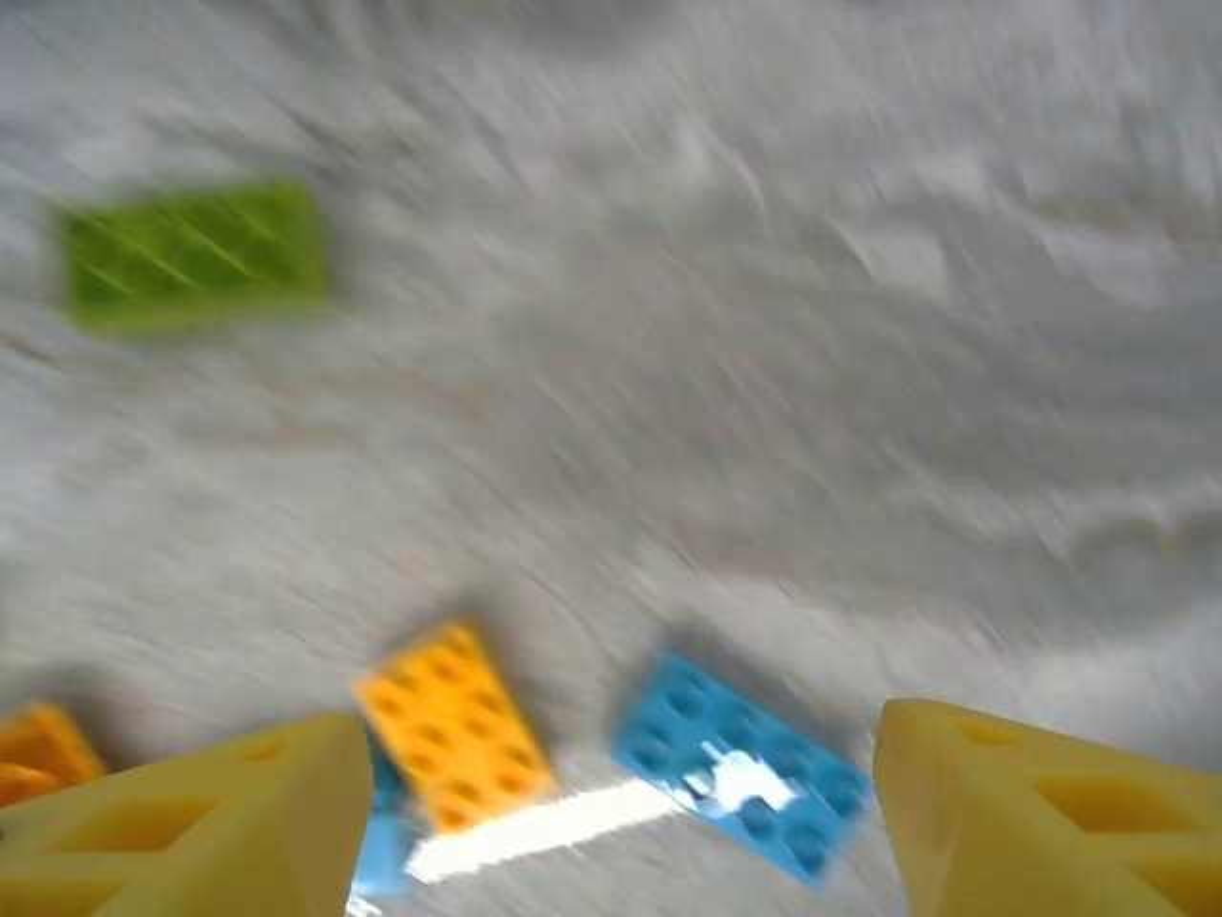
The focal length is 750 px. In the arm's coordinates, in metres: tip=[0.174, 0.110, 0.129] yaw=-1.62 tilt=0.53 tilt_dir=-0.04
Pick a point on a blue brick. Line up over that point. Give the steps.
Blue brick: pixel (745, 759)
Going straight down, the gripper lands at: (621, 624)
Error right in the image: about 0.032 m
Error up in the image: about -0.033 m
Image right, in the arm's axes = (cos(yaw), sin(yaw)) = (cos(-1.62), sin(-1.62)) = (-0.049, -0.999)
Image up, in the arm's axes = (-sin(yaw), cos(yaw)) = (0.999, -0.049)
Move = error right * image right + error up * image up = 0.032 * (-0.049, -0.999) + (-0.033) * (0.999, -0.049) = (-0.035, -0.030) m
Target = tip + move = (0.174, 0.110) + (-0.035, -0.030) = (0.139, 0.080) m
Distance to move = sqrt((-0.035)^2 + (-0.030)^2) = 0.046 m
Already lined up (within 0.02 m)? 0.046 >= 0.02, so no
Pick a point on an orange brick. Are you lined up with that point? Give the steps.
Orange brick: pixel (455, 726)
Going straight down, the gripper lands at: (621, 624)
Error right in the image: about -0.042 m
Error up in the image: about -0.023 m
Image right, in the arm's axes = (cos(yaw), sin(yaw)) = (cos(-1.62), sin(-1.62)) = (-0.049, -0.999)
Image up, in the arm's axes = (-sin(yaw), cos(yaw)) = (0.999, -0.049)
Move = error right * image right + error up * image up = -0.042 * (-0.049, -0.999) + (-0.023) * (0.999, -0.049) = (-0.021, 0.043) m
Target = tip + move = (0.174, 0.110) + (-0.021, 0.043) = (0.153, 0.153) m
Distance to move = sqrt((-0.021)^2 + 0.043^2) = 0.048 m
Lined up (within 0.02 m)? 0.048 >= 0.02, so no
